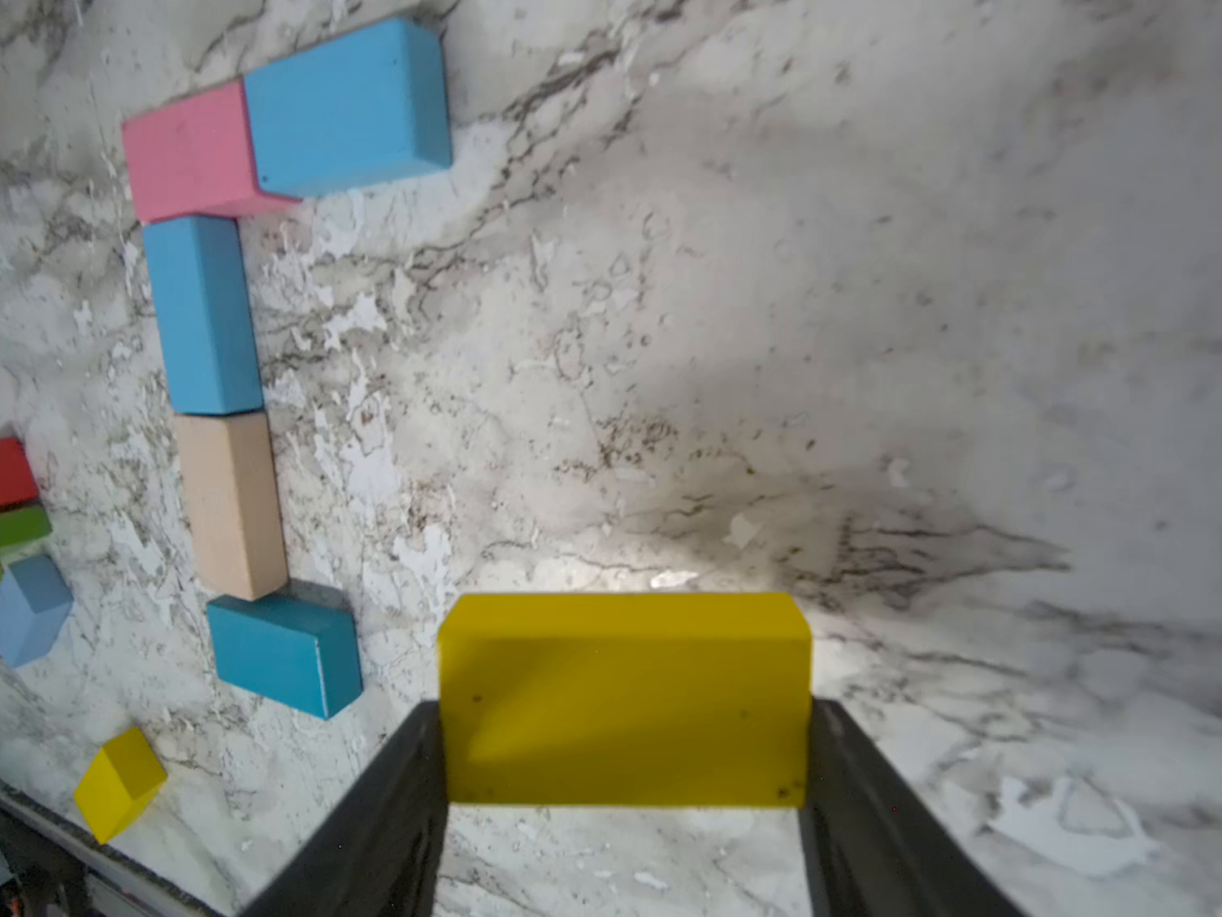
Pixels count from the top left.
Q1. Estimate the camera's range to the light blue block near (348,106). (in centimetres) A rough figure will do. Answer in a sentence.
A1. The camera is separated from the light blue block near (348,106) by 13 centimetres.

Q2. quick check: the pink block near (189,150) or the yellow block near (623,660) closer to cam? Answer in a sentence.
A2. Weighing the pink block near (189,150) against the yellow block near (623,660) for camera distance, the nearer is the yellow block.

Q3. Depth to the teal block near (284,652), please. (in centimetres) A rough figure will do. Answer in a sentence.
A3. In this image, the depth of the teal block near (284,652) is roughly 18 centimetres.

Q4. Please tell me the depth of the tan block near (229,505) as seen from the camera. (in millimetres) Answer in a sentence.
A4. In camera coordinates, the tan block near (229,505) has a depth of 183 millimetres.

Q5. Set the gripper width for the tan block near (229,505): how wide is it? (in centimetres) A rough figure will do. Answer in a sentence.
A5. The tan block near (229,505) measures 3 centimetres across.

